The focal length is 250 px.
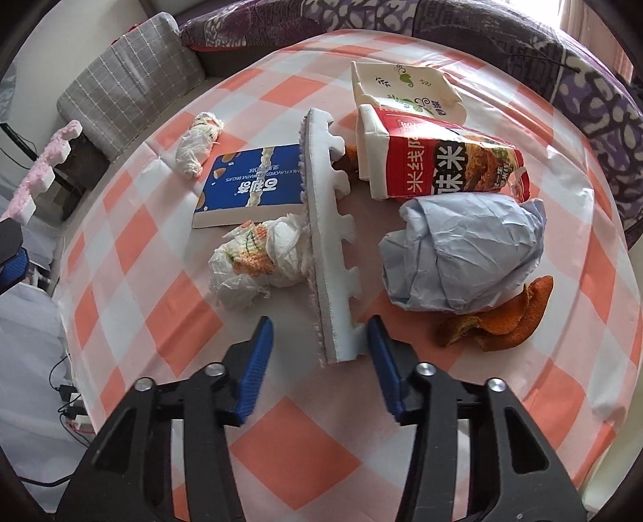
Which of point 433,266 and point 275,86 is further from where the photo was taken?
point 275,86

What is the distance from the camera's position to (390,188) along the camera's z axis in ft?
0.328

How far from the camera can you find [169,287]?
0.512 feet

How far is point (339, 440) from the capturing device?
0.338 ft

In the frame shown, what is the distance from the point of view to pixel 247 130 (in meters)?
0.205

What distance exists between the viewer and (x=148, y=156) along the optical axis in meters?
0.234

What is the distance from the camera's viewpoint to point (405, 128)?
0.094 meters

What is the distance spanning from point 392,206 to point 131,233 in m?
0.233

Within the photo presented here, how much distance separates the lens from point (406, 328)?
12.0 cm

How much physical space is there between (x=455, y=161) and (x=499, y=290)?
0.206 ft

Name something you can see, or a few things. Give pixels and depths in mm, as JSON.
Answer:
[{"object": "crumpled tissue wad", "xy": [257, 257], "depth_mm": 119}, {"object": "cream carton", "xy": [406, 88], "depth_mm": 152}, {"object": "red noodle carton", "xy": [446, 165], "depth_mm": 95}, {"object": "white foam strip", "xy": [328, 241], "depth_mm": 114}, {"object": "grey paper ball", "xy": [462, 249], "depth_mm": 88}, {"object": "blue biscuit box", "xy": [249, 185], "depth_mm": 150}]

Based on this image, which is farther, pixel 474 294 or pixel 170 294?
pixel 170 294

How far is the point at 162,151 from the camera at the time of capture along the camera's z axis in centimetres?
22.8

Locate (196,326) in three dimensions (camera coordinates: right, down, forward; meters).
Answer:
(-0.081, 0.041, 0.142)

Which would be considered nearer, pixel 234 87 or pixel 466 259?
pixel 466 259

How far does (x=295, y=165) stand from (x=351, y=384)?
132 millimetres

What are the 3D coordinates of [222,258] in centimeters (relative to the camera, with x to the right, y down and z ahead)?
(-5.0, -0.2, 11.9)

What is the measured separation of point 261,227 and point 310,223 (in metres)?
0.027
